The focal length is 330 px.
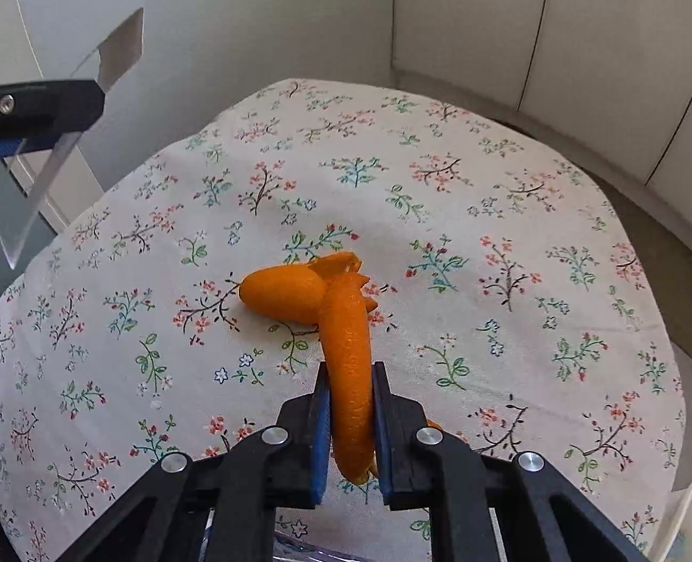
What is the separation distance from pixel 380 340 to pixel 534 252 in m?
0.139

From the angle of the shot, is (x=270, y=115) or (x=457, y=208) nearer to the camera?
(x=457, y=208)

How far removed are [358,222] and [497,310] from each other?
0.115 m

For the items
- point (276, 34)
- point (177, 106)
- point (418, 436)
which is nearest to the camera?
point (418, 436)

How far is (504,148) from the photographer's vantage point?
11.40 inches

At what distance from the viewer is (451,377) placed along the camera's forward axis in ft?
0.584

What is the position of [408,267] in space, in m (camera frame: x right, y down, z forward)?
(0.041, -0.009, 0.215)

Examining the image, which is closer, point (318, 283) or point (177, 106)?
point (318, 283)

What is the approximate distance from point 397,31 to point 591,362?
0.953 metres

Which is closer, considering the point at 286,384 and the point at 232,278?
the point at 286,384

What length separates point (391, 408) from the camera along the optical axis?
88 millimetres

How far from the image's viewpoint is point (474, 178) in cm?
26.3

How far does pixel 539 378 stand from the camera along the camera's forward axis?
172mm

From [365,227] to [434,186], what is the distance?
7.5cm

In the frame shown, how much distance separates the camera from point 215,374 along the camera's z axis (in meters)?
0.185

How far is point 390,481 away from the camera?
0.064m

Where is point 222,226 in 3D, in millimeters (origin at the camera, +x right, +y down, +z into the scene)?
(-100, -45, 252)

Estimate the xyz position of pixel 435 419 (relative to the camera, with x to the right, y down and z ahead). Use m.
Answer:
(0.049, 0.076, 0.165)

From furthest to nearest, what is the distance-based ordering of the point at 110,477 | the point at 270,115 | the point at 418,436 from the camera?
the point at 270,115, the point at 110,477, the point at 418,436

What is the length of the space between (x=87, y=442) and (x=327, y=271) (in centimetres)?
21.1

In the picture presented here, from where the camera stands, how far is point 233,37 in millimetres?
438

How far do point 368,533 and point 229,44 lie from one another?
2.181 feet

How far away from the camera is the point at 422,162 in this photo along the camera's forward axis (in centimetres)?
27.3
